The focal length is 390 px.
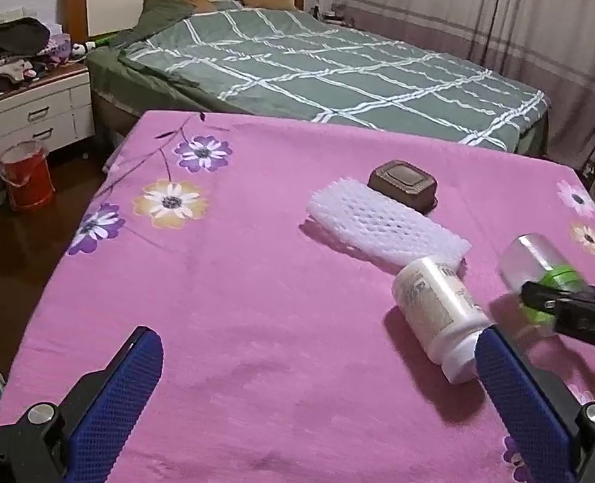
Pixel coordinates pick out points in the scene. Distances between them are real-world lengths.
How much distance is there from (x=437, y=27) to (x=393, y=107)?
2280 millimetres

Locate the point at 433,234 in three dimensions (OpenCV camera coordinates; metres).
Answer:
(0.122, -0.005, 0.334)

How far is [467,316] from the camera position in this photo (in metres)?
0.232

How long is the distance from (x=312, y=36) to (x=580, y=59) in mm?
2071

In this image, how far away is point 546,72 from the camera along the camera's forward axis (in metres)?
2.334

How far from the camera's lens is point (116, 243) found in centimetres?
31.2

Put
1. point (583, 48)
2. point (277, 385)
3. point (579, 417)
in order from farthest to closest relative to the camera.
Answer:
point (583, 48) > point (277, 385) > point (579, 417)

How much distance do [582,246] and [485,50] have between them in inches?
116.63

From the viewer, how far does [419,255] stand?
314 mm

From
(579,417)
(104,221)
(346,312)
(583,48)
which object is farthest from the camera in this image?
(583,48)

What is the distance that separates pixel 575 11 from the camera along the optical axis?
196.9cm

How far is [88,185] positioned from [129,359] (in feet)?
6.226

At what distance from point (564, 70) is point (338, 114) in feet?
8.064

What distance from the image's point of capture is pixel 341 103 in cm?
115.5

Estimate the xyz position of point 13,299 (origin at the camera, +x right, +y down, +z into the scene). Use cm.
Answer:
(-104.0, 22.1, 112.5)

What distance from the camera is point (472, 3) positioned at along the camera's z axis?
8.179 ft

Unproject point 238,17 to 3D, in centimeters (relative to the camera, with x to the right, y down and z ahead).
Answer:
(-37.2, -136.0, 205.9)

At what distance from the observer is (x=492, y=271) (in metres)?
0.333

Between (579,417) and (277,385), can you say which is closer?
(579,417)

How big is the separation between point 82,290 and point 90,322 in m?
0.034

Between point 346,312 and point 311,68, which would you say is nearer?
point 346,312

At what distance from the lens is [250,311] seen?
274 mm

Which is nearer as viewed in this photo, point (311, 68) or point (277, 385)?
point (277, 385)
